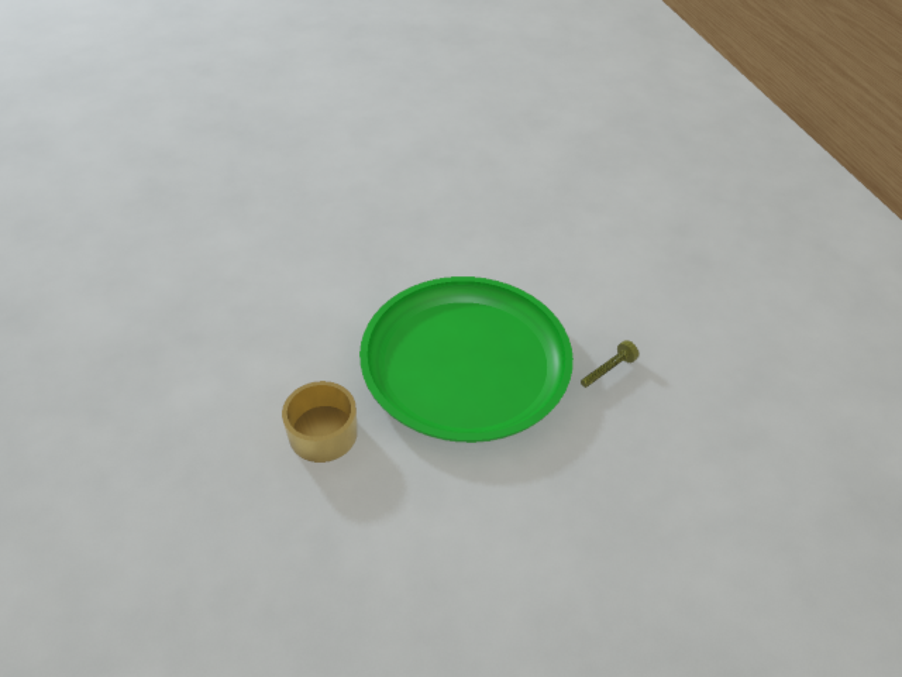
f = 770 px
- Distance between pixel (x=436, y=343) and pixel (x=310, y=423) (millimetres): 97
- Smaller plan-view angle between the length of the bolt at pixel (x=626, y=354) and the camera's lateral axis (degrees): 40
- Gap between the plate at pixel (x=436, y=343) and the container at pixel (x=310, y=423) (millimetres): 13
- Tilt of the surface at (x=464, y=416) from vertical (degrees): 90
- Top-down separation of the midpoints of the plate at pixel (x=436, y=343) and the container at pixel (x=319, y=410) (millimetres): 100
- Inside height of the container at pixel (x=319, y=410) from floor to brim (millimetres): 20
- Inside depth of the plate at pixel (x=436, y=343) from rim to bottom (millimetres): 10
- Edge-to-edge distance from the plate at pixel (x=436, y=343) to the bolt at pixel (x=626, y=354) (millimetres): 7
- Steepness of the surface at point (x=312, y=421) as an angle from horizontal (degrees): 0
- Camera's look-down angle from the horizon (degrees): 49
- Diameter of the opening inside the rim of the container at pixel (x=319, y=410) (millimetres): 36
